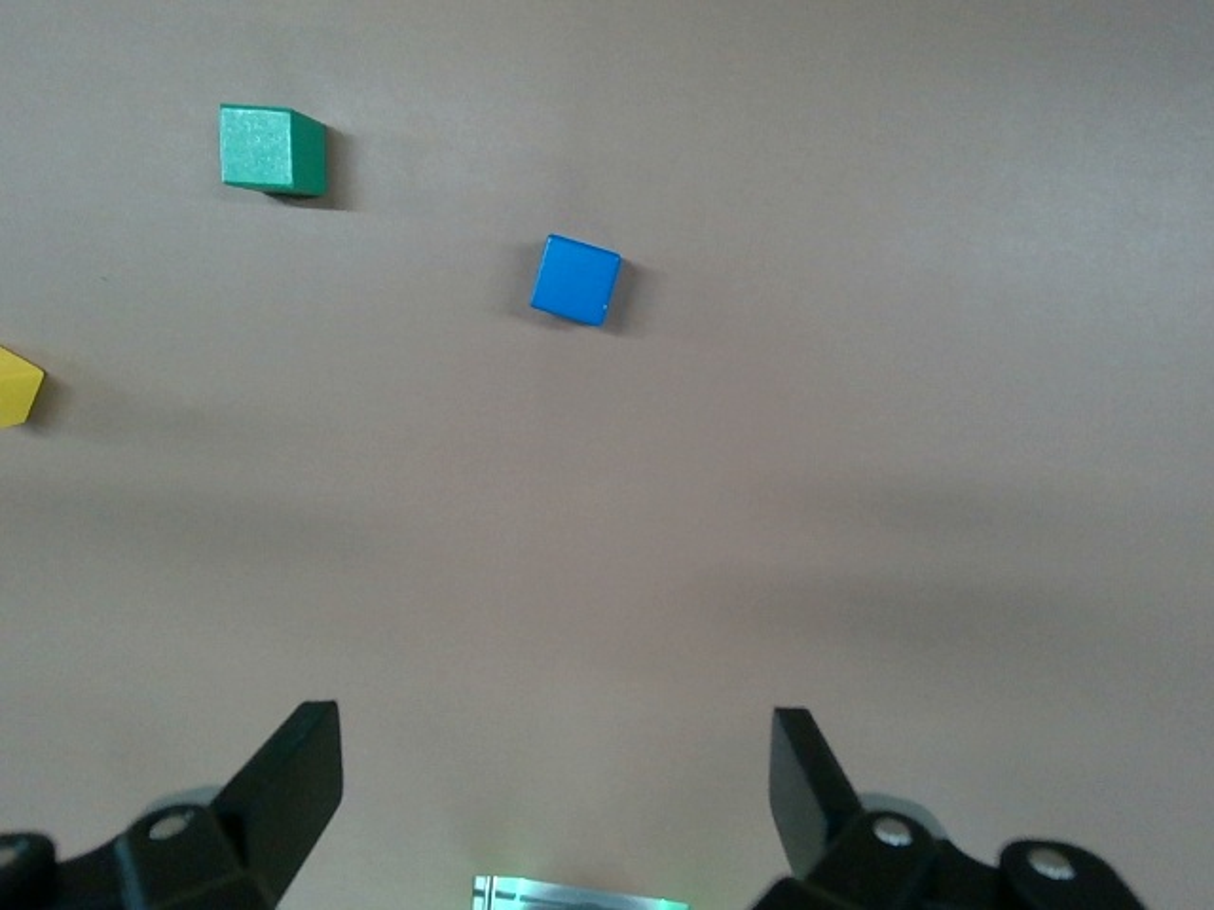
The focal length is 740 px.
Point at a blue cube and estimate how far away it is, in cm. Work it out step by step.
Location: (575, 279)
Edges: (565, 316), (585, 243)
Apparent span = √((585 - 565)² + (316 - 243)²) = 76 px
True span ≈ 4.9 cm
Distance = focal length · true span / apparent span = 740 · 4.9 / 76 = 47.7 cm
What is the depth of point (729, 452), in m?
0.555
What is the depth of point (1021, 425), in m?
0.539
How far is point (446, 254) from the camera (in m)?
0.533
